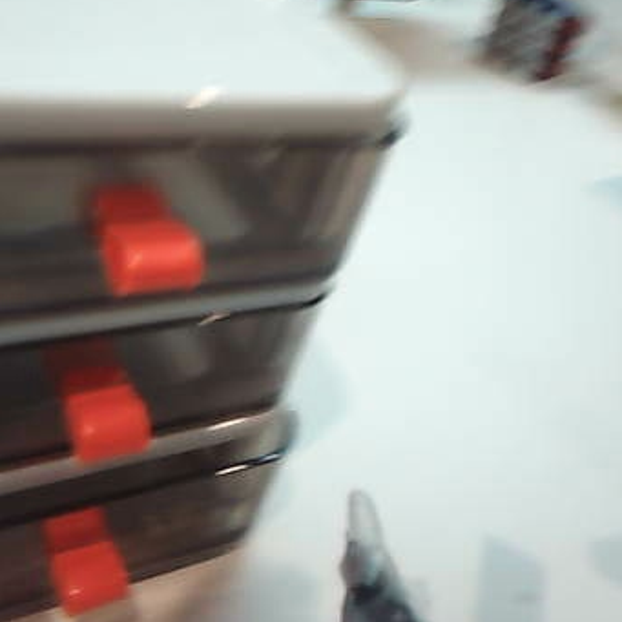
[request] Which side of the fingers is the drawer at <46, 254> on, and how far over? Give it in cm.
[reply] 3.1 cm to the left
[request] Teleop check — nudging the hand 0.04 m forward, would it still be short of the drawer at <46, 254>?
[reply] yes
